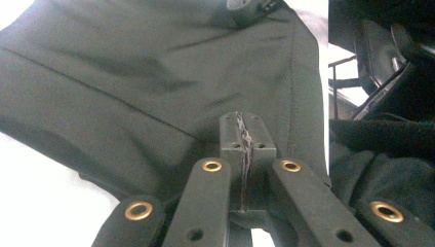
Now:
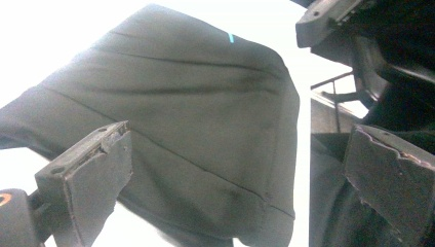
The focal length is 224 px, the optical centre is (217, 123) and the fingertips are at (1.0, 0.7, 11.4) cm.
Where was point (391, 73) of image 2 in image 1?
[418, 56]
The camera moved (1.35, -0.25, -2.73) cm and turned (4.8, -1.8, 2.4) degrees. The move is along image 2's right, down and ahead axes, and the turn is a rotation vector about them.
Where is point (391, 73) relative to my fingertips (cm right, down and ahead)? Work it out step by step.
In image 1: (418, 56)
Lens distortion: small
Corrected for the turn = (418, 56) rotated by (-4.8, 1.8, -2.4) degrees = (424, 66)
Parallax in x = 424 - 391 = 33 px
Pixels from centre = 424 - 217 = 207 px
Depth = (focal length * move right - pixels from centre * move ahead) / parallax = (224 * 1.35 - 207 * (-2.73)) / 33 = (302.4 - (-565.11)) / 33 = 867.51 / 33 = 26.3 cm
Right of the camera ≈ 20.7 cm
Down from the camera ≈ -6.0 cm
Offset = (right, down, depth) - fingertips = (20.7, -6.0, 26.3) - (1.0, 0.7, 11.4) = (19.7, -6.7, 14.9) cm
If I closed now, would that point be between the fingertips? no
